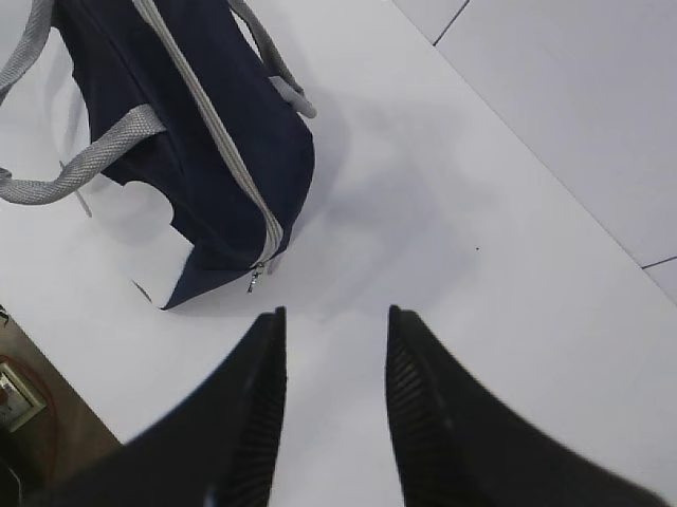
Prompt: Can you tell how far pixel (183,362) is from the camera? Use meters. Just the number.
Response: 0.461

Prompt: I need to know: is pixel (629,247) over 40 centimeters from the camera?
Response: Yes

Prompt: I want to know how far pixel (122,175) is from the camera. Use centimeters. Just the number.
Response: 36.4

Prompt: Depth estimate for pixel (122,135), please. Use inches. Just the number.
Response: 12.0

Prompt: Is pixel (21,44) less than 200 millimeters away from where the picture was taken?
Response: No

